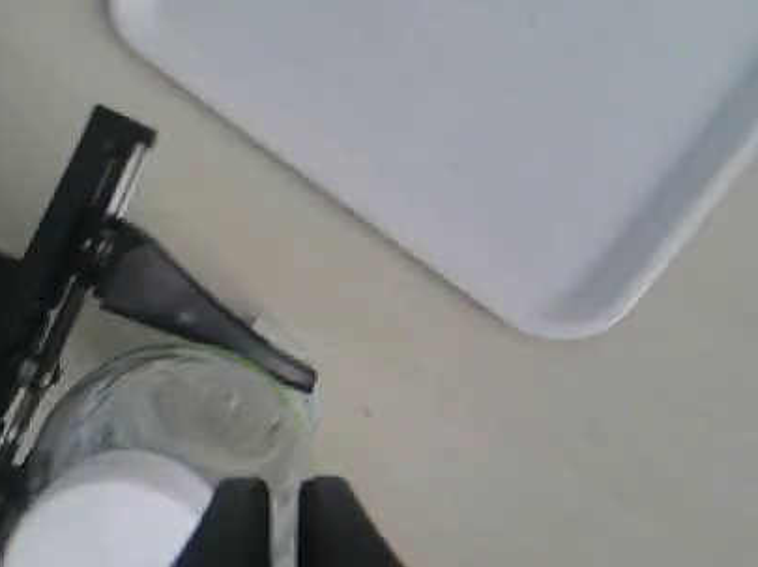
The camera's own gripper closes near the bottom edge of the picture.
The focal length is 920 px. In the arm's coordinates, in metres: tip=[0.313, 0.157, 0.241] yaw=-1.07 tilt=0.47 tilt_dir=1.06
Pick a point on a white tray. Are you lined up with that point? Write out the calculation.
White tray: at (530, 73)
Where the gripper would land: (435, 399)
Gap right in the picture ≈ 0.036 m
Gap up in the picture ≈ 0.134 m
Picture right, in the arm's axes = (cos(yaw), sin(yaw)) = (cos(-1.07), sin(-1.07)) = (0.480, -0.877)
Picture up, in the arm's axes = (-sin(yaw), cos(yaw)) = (0.877, 0.480)
Move = gap right * picture right + gap up * picture up = 0.036 * (0.480, -0.877) + 0.134 * (0.877, 0.480) = (0.135, 0.033) m
Target = tip + move = (0.313, 0.157) + (0.135, 0.033) = (0.448, 0.190) m
Length of the move = sqrt(0.135^2 + 0.033^2) = 0.139 m
Lined up (within 0.02 m)? 0.139 >= 0.02, so no
